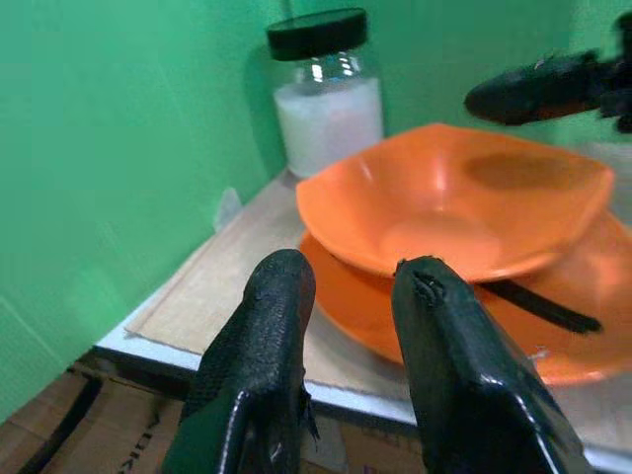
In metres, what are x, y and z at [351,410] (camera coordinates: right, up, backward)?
(0.017, -0.095, -0.220)

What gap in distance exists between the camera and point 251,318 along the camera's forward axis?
6.9 cm

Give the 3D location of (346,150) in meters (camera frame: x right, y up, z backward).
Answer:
(0.027, 0.088, -0.415)

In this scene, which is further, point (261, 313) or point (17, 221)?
point (17, 221)

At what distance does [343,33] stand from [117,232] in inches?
10.00

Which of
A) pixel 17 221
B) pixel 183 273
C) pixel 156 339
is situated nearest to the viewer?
pixel 17 221

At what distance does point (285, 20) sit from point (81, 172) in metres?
0.271

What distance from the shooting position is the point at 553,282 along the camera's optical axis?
0.252 m

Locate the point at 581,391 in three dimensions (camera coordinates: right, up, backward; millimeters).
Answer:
(133, -79, -204)

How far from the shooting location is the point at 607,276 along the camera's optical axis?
245 millimetres

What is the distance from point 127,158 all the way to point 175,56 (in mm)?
97

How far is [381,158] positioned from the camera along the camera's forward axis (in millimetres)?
351

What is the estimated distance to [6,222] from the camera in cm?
23.9

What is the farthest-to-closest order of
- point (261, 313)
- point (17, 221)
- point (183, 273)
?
point (183, 273) > point (17, 221) > point (261, 313)

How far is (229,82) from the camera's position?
1.265ft

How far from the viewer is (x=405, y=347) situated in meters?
0.088

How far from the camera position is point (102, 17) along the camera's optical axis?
0.274 meters

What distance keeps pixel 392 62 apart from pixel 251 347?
436 mm

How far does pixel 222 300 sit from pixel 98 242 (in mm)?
98

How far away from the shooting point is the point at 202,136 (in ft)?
1.194

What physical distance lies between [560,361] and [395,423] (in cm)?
9.0

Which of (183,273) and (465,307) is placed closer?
(465,307)
